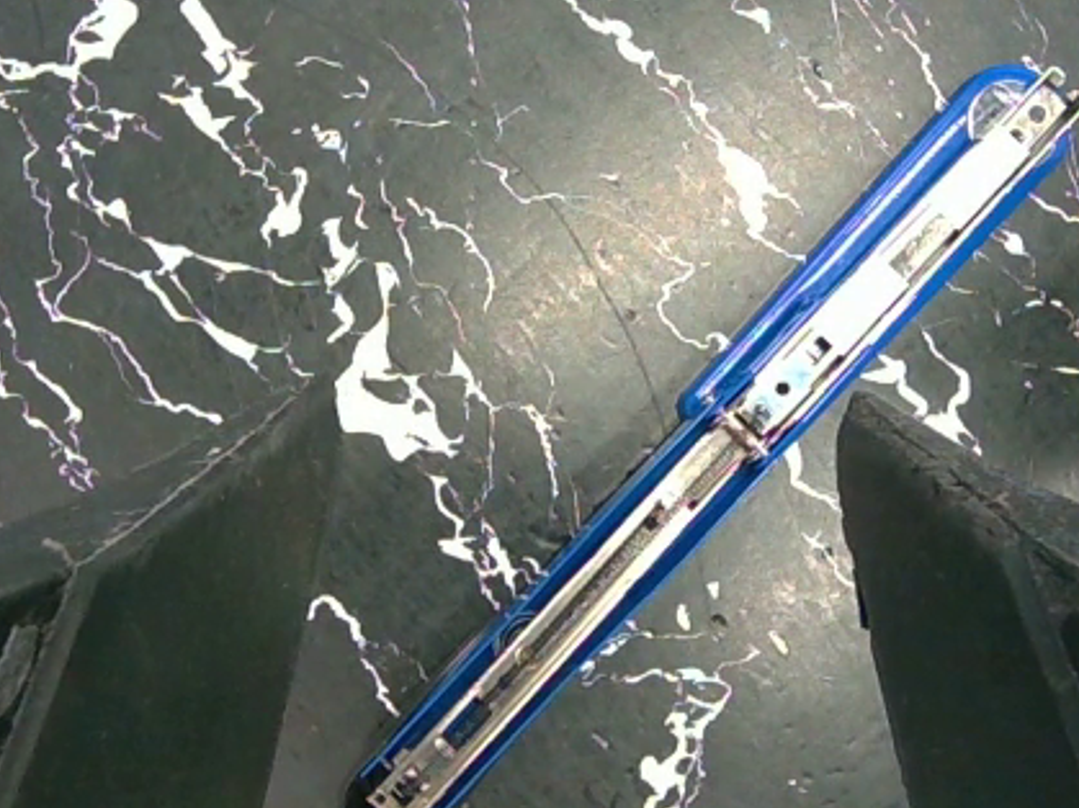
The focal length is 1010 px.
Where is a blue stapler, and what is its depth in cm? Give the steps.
Location: (1000, 137)
Edges: (676, 428), (746, 493)
Size in pixels = √((746 − 676)² + (493 − 428)²) = 96 px
Real size ≈ 2.6 cm
Depth = focal length × real size / size in pixels = 1010 × 2.6 / 96 = 27.4 cm
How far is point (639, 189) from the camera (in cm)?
30.3
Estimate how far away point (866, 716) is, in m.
0.290
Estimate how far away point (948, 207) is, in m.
0.280
